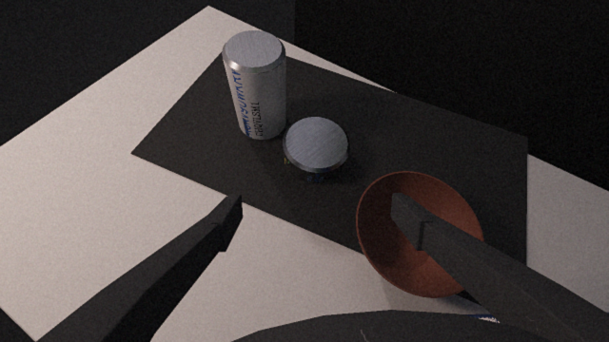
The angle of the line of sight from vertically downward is 29 degrees.
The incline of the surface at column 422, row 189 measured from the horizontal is 61 degrees.
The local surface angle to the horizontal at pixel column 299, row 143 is 0 degrees.
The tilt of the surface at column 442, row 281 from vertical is 31 degrees.
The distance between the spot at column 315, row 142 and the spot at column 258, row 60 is 11.5 cm.
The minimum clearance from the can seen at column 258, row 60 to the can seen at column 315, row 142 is 1.5 cm.
